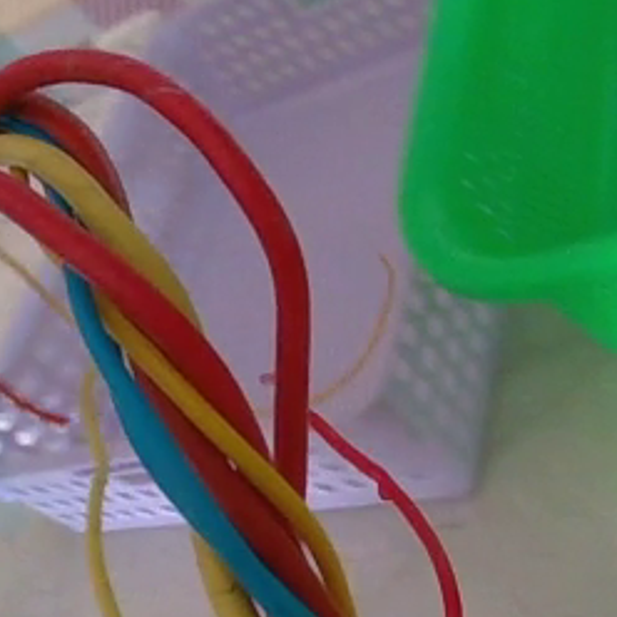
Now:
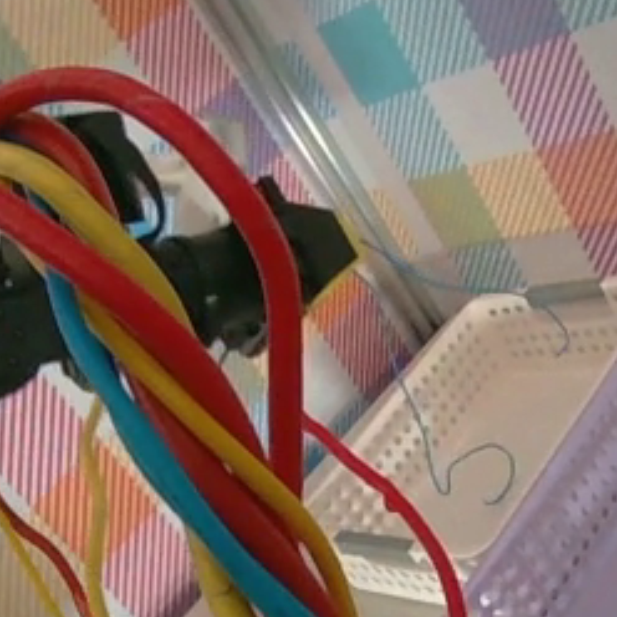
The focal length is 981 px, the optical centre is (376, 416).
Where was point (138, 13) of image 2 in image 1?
out of view
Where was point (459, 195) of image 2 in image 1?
out of view
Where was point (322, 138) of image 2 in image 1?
out of view
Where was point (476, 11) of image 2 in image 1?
out of view
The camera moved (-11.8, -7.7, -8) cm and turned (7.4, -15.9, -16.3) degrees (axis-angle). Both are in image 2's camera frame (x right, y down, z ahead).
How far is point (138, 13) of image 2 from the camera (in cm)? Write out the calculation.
Same point in image 1: out of view, so can't triangulate
Estimated depth: about 91.6 cm
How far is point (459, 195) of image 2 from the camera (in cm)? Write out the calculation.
Same point in image 1: out of view, so can't triangulate
Estimated depth: about 97.4 cm
